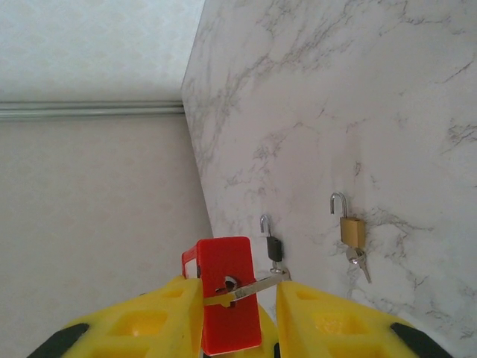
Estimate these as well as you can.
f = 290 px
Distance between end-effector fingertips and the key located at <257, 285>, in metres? 0.007
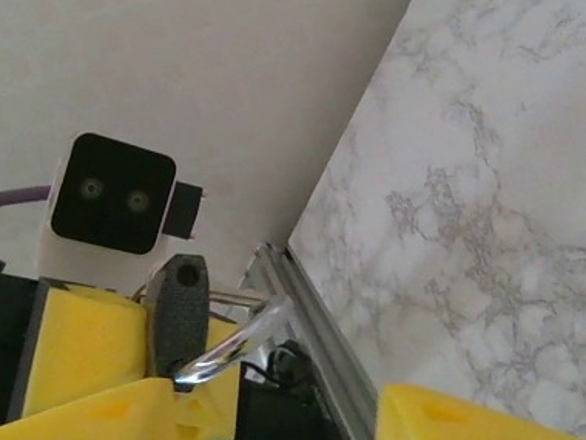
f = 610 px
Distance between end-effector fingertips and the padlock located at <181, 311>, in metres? 0.051
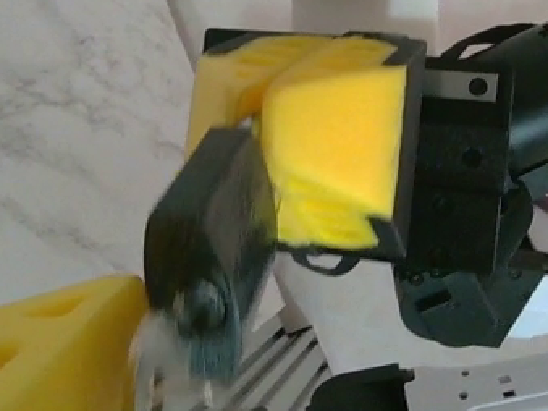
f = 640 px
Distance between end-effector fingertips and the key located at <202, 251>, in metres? 0.027
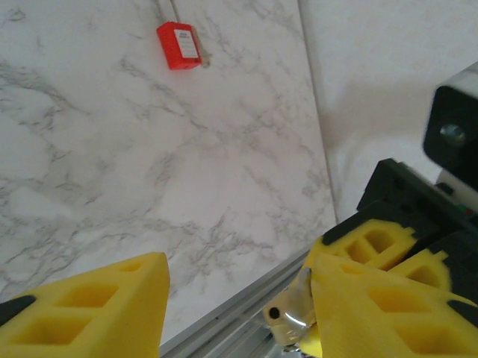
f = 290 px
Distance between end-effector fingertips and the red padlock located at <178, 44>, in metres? 0.286
